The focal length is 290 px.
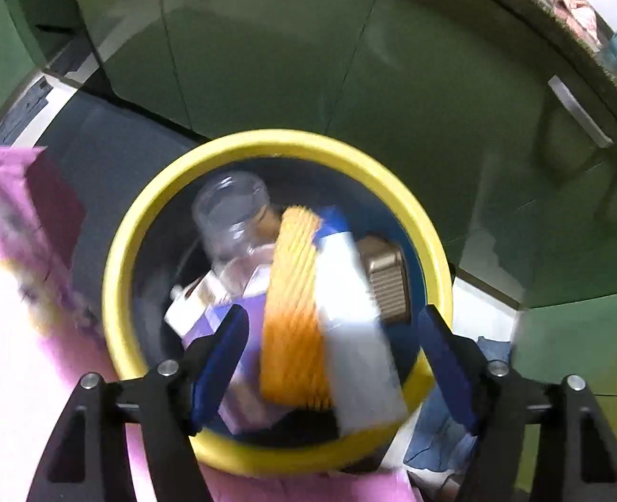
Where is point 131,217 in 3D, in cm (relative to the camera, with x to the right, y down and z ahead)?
(-11.7, -2.0, 16.6)

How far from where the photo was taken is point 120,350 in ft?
0.477

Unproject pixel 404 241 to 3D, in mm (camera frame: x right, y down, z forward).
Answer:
(72, -7, 211)

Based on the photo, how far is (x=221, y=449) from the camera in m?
0.143

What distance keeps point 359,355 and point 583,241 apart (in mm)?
639

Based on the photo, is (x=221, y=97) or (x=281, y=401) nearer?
(x=281, y=401)

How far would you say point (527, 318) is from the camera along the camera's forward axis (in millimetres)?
830

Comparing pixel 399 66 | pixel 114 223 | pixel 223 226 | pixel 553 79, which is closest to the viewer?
pixel 223 226

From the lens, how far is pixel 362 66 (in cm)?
37.1

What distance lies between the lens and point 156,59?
535mm

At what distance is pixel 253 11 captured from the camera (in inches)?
13.24

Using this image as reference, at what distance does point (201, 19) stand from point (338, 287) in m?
0.535

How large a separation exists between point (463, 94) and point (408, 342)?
347mm

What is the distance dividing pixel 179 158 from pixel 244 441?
18.9 cm

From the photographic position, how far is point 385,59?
33.9 centimetres

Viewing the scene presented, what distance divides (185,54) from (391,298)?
2.093 ft

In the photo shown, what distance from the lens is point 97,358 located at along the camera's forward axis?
13.5 centimetres

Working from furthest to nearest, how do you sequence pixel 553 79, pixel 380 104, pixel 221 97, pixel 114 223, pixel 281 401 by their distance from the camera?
pixel 114 223 → pixel 221 97 → pixel 380 104 → pixel 553 79 → pixel 281 401

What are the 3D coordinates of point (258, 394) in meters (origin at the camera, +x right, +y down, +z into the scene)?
(-0.029, 0.080, 0.148)

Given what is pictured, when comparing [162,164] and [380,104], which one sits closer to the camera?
[380,104]

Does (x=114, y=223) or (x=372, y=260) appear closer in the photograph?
(x=372, y=260)

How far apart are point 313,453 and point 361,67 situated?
1.530ft

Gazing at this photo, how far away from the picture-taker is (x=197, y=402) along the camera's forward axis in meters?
0.071
